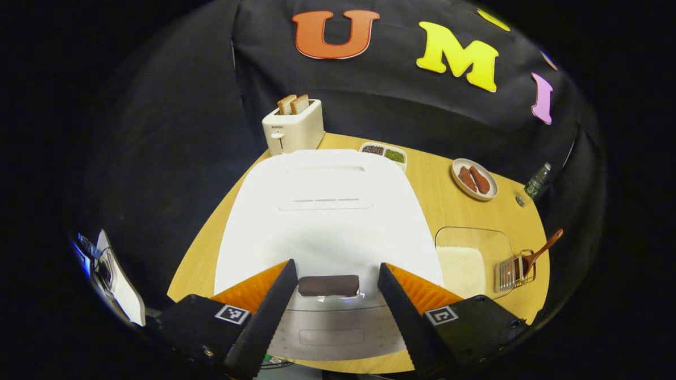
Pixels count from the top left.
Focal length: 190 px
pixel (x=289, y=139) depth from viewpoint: 43.1 centimeters
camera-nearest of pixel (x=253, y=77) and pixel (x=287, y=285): pixel (x=287, y=285)
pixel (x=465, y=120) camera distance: 51.8 centimeters
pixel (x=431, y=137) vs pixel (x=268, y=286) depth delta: 50.7 centimeters
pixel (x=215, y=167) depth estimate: 64.9 centimeters
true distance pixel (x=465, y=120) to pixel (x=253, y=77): 85.1 centimeters
